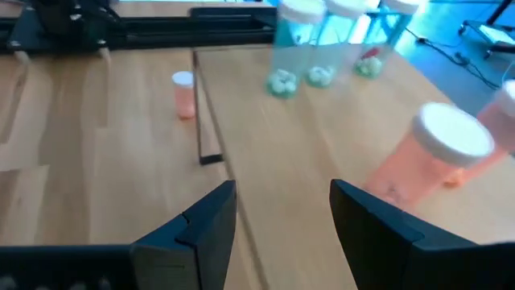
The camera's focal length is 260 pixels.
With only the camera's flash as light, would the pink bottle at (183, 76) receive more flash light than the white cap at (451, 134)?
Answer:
No.
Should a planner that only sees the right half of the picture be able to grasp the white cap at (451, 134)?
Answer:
Yes.
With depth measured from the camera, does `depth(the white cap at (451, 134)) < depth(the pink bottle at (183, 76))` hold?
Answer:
Yes.
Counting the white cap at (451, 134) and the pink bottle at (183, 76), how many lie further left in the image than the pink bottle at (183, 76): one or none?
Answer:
None.
